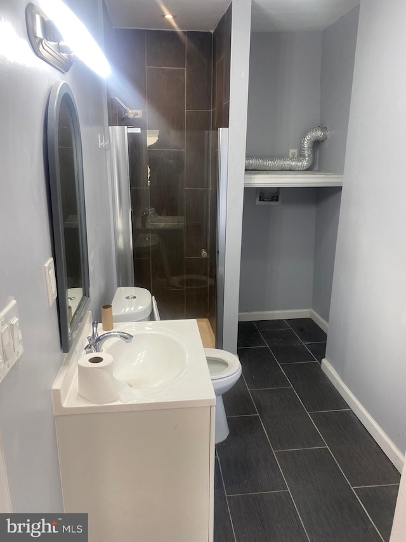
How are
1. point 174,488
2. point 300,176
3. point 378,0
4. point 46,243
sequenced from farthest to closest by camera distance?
point 300,176
point 378,0
point 174,488
point 46,243

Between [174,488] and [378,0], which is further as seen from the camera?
[378,0]

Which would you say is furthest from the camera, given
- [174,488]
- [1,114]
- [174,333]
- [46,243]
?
[174,333]

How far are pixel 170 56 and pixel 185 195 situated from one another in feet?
3.42

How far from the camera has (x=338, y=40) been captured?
120 inches

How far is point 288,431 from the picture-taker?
2.35 meters

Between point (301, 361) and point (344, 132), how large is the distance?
1.73m

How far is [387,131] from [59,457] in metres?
2.09

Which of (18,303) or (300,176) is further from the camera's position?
(300,176)

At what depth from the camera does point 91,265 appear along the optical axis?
6.41 feet

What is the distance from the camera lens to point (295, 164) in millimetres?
3312

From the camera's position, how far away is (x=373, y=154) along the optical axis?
7.42 ft

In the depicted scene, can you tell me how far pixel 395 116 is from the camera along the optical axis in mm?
2043

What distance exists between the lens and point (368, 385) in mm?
2359

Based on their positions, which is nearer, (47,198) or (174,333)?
(47,198)

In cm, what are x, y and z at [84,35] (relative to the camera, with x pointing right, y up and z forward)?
(-42, 83, 145)

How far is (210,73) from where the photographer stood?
126 inches

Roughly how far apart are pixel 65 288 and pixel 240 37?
2.01 m

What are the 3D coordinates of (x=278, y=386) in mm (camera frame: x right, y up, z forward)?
(514, -785, 2795)

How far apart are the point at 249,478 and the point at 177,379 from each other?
3.08 ft

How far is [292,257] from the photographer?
3.74 metres

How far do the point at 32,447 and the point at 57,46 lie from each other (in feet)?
3.56

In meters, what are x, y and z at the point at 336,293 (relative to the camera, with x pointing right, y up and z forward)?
(0.90, -0.15, 2.76)
